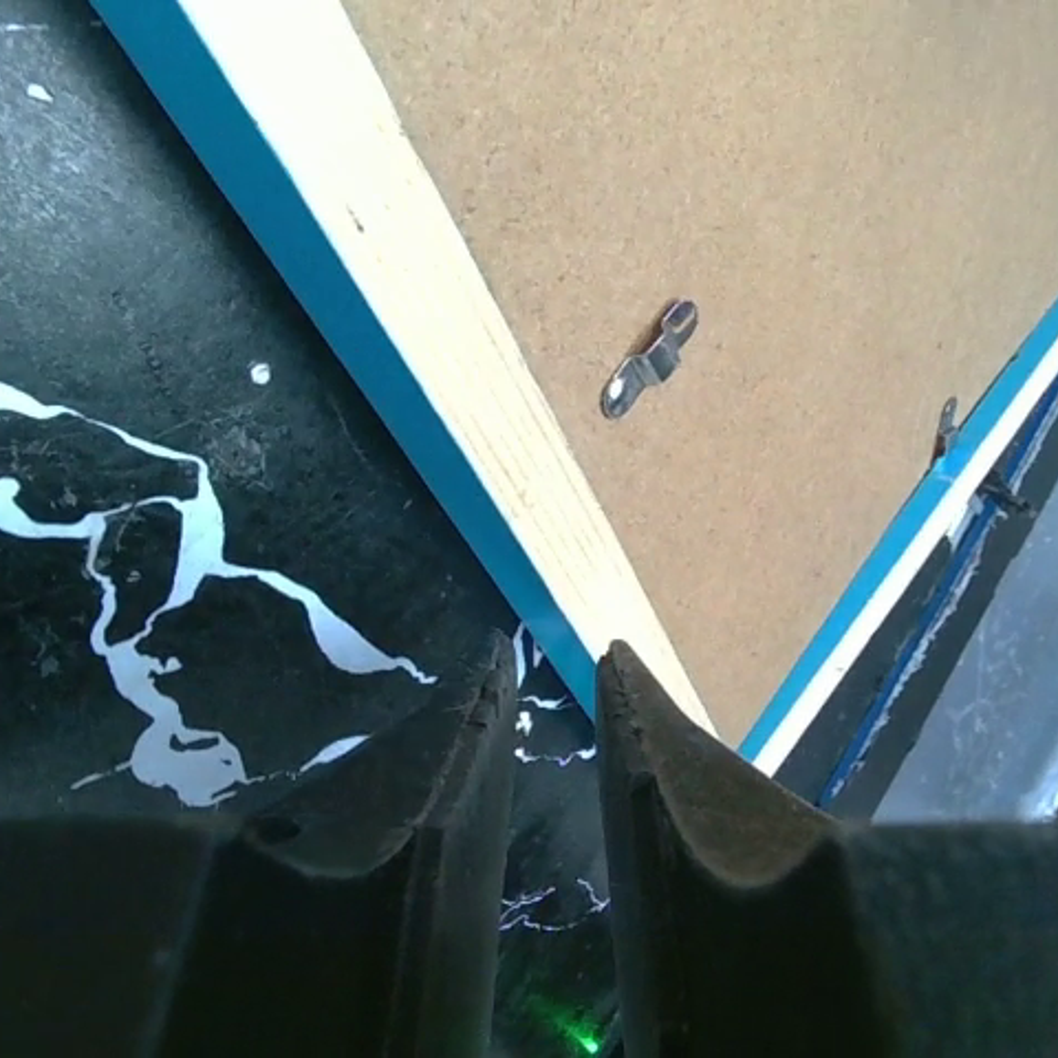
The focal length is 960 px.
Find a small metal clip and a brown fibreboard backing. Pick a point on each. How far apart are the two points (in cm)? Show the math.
Small metal clip: pixel (644, 369), depth: about 15.7 cm
Brown fibreboard backing: pixel (854, 170), depth: about 18.2 cm
Difference in the image plane: about 6.0 cm
Depth difference = 18.2 - 15.7 = 2.5 cm
Straight-line distance = sqrt(difference in the image plane^2 + depth difference^2) = sqrt(6.0^2 + 2.5^2) = 6.5 cm
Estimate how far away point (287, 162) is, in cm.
9.4
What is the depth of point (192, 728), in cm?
13.6
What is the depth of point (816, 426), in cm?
20.8
